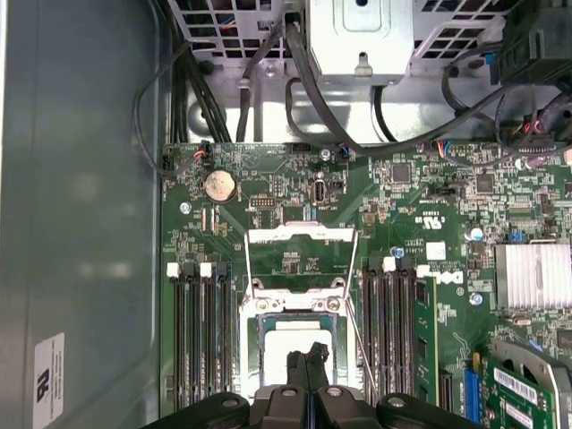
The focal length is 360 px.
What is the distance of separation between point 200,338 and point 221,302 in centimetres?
2.8

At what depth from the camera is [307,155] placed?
0.800 ft

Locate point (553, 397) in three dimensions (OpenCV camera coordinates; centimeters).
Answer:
(12.8, 8.7, 16.7)

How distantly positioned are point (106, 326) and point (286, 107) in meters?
0.182

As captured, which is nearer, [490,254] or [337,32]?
[337,32]

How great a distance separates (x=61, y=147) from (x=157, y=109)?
0.113 m

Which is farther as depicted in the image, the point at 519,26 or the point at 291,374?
the point at 519,26

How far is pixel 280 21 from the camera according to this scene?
0.210m

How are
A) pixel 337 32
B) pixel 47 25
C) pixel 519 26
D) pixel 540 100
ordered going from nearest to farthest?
pixel 47 25
pixel 337 32
pixel 519 26
pixel 540 100

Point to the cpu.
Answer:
[294, 340]

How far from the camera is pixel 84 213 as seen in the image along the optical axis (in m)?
0.149

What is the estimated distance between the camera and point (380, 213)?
0.241m

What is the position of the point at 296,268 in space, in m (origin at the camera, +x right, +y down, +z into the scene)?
(0.007, 0.036, 0.238)

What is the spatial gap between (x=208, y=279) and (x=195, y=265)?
1.2cm

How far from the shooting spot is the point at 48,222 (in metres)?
0.124

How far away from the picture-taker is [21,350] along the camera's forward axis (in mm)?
110

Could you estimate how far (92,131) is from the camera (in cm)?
15.6

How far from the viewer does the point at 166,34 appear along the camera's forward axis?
243 millimetres
